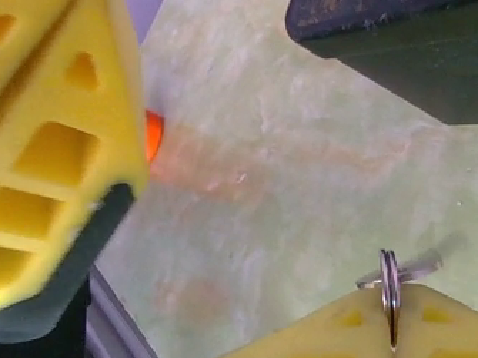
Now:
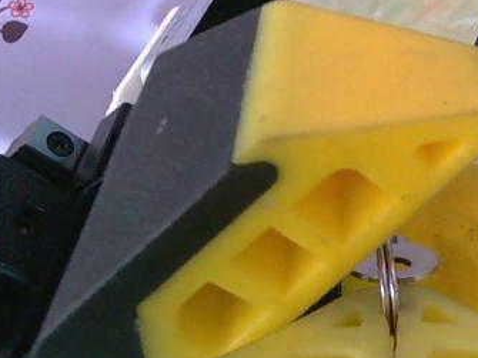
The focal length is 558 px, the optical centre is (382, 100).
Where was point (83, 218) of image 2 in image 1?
out of view
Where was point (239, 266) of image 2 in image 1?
moved
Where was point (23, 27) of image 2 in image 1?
out of view
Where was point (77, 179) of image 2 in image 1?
out of view
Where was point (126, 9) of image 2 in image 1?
out of view
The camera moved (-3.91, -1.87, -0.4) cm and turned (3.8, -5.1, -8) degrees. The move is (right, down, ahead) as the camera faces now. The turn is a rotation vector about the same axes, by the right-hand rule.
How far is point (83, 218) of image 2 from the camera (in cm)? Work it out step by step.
Match in image 1: out of view, so can't triangulate
Depth by eye ≈ 10.2 cm
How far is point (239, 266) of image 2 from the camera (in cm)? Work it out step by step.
Match in image 1: it moved, so can't triangulate
Depth by eye ≈ 7.1 cm
